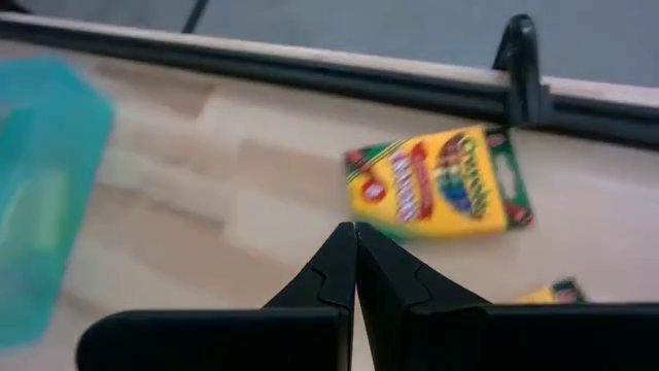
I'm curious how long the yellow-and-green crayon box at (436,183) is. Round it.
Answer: About 0.11 m
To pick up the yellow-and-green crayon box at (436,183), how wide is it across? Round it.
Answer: About 0.07 m
